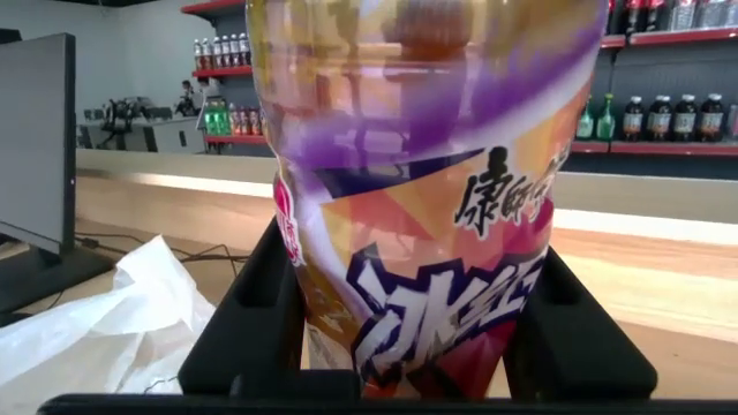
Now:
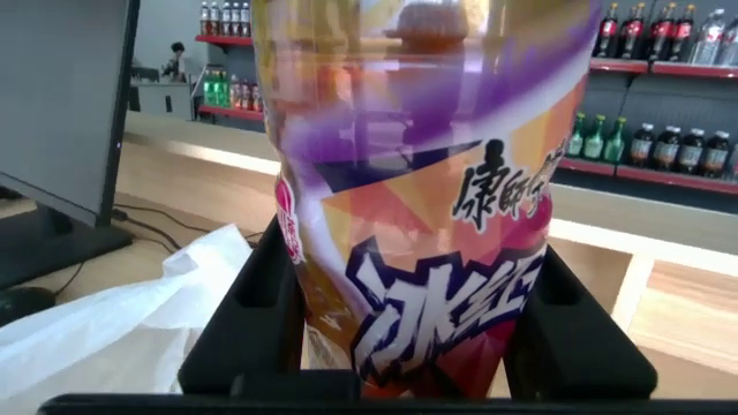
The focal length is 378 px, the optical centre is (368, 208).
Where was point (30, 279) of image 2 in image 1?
[19, 308]
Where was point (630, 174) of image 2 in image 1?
[624, 149]
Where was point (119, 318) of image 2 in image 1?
[69, 327]
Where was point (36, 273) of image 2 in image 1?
[23, 302]
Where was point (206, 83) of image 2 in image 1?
[207, 115]
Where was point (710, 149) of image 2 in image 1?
[704, 113]
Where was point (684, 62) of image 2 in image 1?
[663, 30]
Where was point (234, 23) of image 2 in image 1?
[225, 55]
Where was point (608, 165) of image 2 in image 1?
[601, 143]
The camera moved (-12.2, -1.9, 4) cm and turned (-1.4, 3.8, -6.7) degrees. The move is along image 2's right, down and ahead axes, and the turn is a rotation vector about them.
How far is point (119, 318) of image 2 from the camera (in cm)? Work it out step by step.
In image 1: (69, 327)
Lens distortion: small
With the camera's turn undone = (69, 327) rotated by (1.4, -3.8, 6.7) degrees = (16, 285)
Parallax in x = 16 - 119 = -103 px
Pixels from centre = 16 - 368 = -352 px
Depth = (focal length * move right - pixels from centre * move ahead) / parallax = (378 * (-12.2) - (-352) * 4) / (-103) = (-4611.6 - (-1408)) / (-103) = -3203.6 / (-103) = 31.1 cm
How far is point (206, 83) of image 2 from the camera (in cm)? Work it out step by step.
In image 1: (207, 115)
Lens distortion: small
With the camera's turn undone = (207, 115) rotated by (1.4, -3.8, 6.7) degrees = (188, 82)
Parallax in x = 188 - 206 = -18 px
Pixels from centre = 188 - 368 = -180 px
Depth = (focal length * move right - pixels from centre * move ahead) / parallax = (378 * (-12.2) - (-180) * 4) / (-18) = (-4611.6 - (-720)) / (-18) = -3891.6 / (-18) = 216.2 cm
